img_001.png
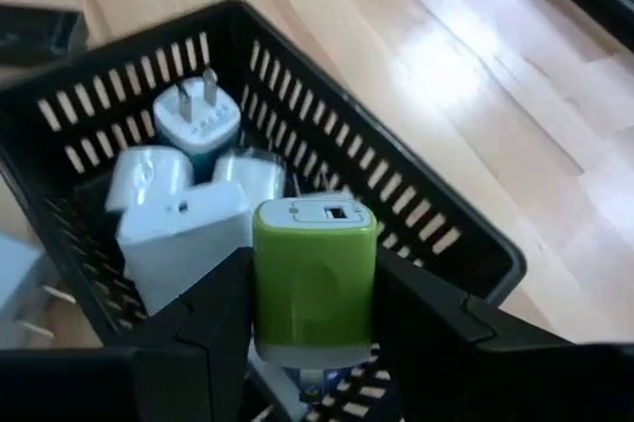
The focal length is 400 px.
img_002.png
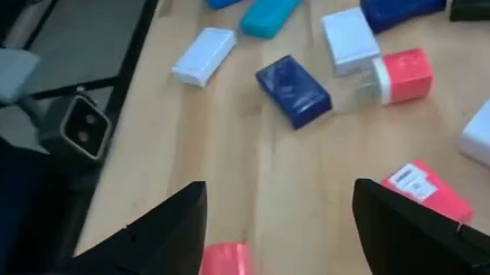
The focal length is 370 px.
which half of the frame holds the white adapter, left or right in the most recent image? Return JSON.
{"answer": "right"}

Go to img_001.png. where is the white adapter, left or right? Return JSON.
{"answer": "left"}

